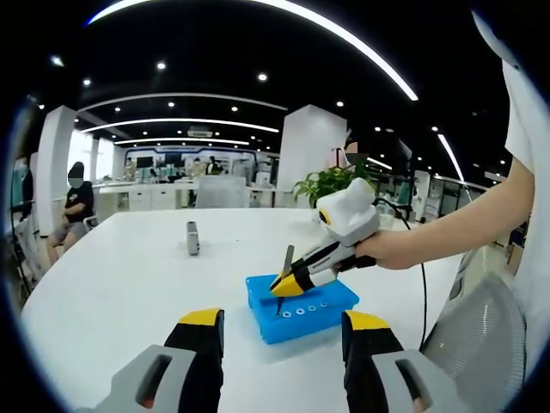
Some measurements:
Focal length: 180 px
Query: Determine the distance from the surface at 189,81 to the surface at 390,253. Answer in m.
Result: About 3.82m.
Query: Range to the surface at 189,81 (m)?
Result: About 2.20m.
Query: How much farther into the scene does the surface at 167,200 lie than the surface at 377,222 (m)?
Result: About 1.92m.
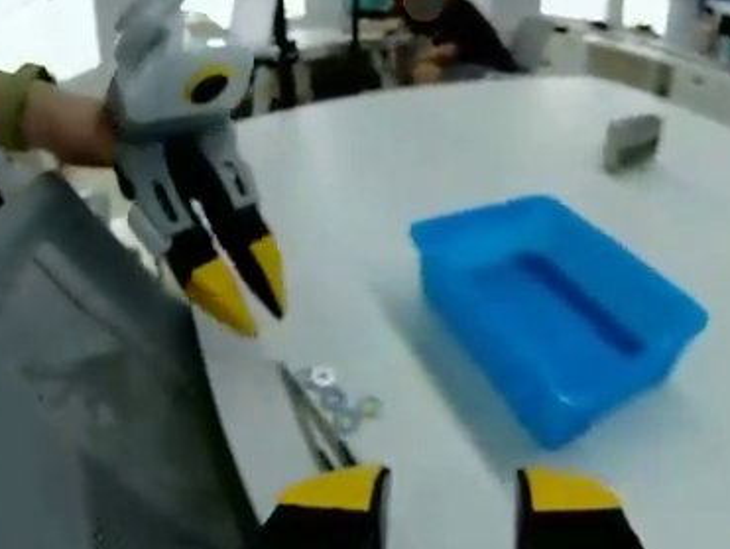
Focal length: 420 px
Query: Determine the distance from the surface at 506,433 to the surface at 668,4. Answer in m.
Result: About 7.47m.
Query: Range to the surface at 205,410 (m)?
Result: About 0.26m.
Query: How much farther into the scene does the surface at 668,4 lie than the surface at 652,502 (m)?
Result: About 4.09m.
